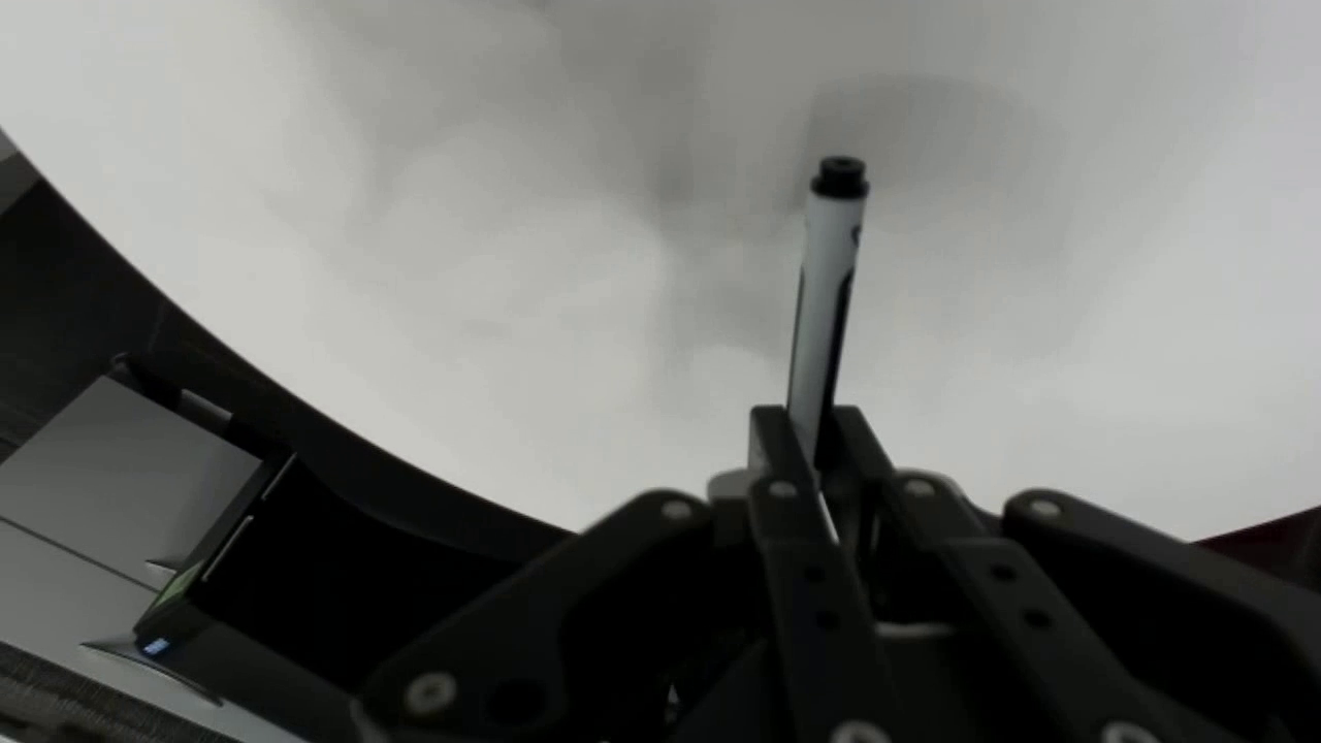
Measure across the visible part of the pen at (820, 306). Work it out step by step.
True span ≈ 1.0 cm
Edges: (796, 303), (846, 311)
Apparent span = √((846 − 796)² + (311 − 303)²) = 51 px
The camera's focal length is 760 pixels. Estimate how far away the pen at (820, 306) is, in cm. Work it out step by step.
Distance from the camera = focal length × true span ÷ apparent span = 760 × 1.0 ÷ 51 = 14.9 cm
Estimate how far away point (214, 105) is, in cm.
25.5
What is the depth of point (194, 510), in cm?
131.5
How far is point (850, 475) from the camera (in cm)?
14.4
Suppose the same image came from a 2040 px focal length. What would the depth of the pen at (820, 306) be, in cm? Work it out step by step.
Distance from the camera = focal length × true span ÷ apparent span = 2040 × 1.0 ÷ 51 = 40.0 cm
